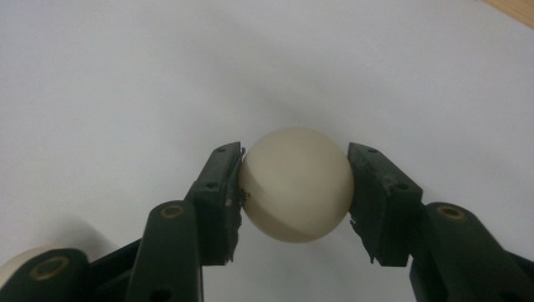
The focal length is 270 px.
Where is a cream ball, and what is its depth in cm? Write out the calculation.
Position in the image: (296, 185)
Endpoints: (239, 185), (353, 185)
Size in the image = 353 - 239 = 114 px
True size ≈ 3.7 cm
Distance from the camera = focal length × true size / size in the image = 270 × 3.7 / 114 = 8.8 cm
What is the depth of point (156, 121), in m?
0.174
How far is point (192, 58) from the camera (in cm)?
18.4
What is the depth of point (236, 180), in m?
0.088
